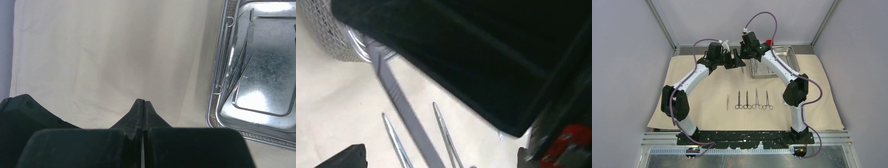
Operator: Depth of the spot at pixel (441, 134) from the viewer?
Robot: 42.7 centimetres or so.
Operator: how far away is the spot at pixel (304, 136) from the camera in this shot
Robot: Estimated at 30.8 centimetres.
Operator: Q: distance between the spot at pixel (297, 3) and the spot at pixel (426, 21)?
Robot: Roughly 23.3 centimetres.
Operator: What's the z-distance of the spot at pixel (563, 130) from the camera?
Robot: It's 8.6 centimetres away.
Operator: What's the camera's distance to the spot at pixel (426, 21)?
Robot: I'd estimate 10.8 centimetres.
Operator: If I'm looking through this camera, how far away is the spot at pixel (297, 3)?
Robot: It's about 30.0 centimetres away.
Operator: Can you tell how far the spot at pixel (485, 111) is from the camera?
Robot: That's 10.5 centimetres.
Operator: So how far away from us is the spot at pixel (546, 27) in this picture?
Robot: 9.3 centimetres from the camera.
